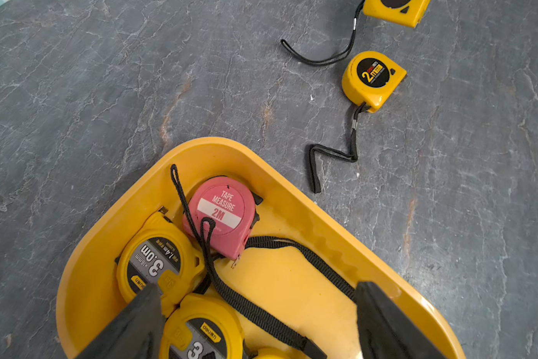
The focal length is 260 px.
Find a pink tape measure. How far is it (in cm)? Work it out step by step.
Pixel: (224, 201)
Endpoints: (194, 193), (250, 231)
Size in pixels = sqrt((250 - 194)^2 + (231 - 193)^2) = 68 px
Actual size ≈ 5.7 cm
Depth = focal length * actual size / size in pixels = 260 * 5.7 / 68 = 21.8 cm
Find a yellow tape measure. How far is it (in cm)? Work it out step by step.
Pixel: (160, 257)
Endpoints: (128, 242), (186, 295)
Size in pixels = sqrt((186 - 128)^2 + (295 - 242)^2) = 79 px
Actual size ≈ 5.8 cm
Depth = focal length * actual size / size in pixels = 260 * 5.8 / 79 = 19.1 cm
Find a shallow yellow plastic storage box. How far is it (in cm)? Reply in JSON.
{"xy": [273, 275], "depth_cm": 22.2}
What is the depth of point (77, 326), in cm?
16.0
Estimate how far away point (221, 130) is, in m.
0.277
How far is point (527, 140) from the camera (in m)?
0.272
